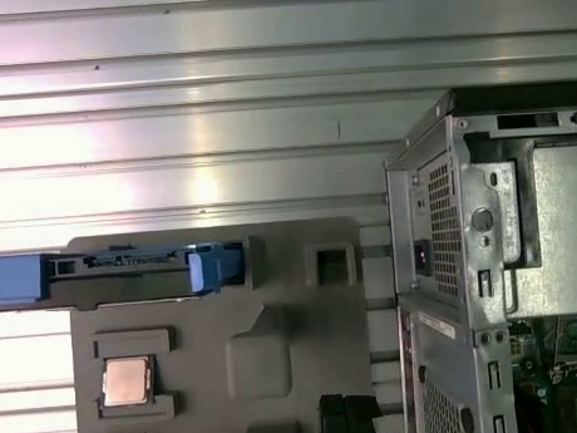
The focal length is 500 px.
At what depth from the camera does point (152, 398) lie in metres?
0.356

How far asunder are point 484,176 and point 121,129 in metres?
0.284

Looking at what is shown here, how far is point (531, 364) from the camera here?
0.349m

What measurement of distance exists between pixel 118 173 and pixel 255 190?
10.5 cm

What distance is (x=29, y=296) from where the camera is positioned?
22.0 cm

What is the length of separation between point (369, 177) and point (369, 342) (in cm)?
12.5

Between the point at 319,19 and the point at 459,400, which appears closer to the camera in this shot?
the point at 459,400

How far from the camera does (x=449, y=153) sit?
8.48 inches

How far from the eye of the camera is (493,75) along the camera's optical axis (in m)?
0.385

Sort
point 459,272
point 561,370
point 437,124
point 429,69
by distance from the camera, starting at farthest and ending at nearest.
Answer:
point 429,69
point 561,370
point 437,124
point 459,272

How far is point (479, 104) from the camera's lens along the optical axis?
8.27 inches

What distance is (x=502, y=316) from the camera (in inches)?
7.96

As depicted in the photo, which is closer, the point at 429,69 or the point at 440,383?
the point at 440,383

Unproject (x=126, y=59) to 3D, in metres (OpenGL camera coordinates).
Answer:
(-0.126, 0.121, -0.393)

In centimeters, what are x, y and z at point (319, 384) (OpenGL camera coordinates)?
(2.3, -12.4, -36.5)

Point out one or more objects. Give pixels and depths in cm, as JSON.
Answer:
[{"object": "disk", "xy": [103, 275], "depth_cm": 22.4}]

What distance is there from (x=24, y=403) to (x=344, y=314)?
0.249 m

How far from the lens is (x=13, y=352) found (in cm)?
38.0
